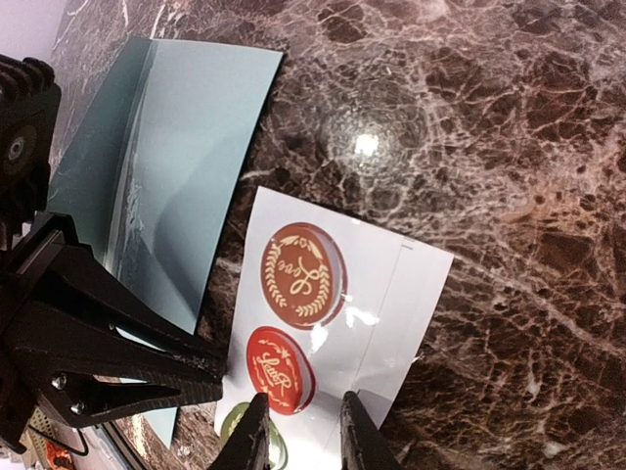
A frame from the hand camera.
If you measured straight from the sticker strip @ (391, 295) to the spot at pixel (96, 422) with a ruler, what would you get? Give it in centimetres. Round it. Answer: 13 cm
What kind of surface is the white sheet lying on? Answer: a brown marble-patterned surface
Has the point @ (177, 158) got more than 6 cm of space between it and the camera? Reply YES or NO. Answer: YES
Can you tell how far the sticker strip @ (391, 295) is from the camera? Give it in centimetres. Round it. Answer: 9 cm
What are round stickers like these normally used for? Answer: sealing or decorating envelopes and gifts
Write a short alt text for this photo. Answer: Black gripper near a sheet of round stickers
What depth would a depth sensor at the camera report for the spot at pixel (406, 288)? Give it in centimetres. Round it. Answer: 8 cm
